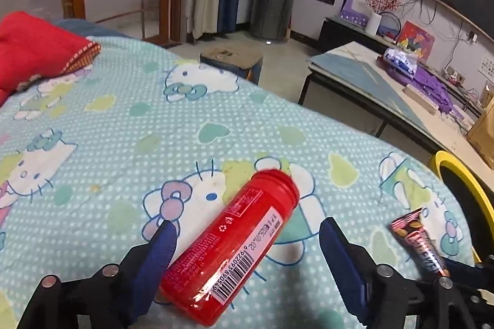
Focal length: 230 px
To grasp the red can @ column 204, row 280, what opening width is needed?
30 millimetres
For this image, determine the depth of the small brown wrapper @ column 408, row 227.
141 millimetres
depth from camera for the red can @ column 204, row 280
90 millimetres
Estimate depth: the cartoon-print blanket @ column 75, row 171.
144 millimetres
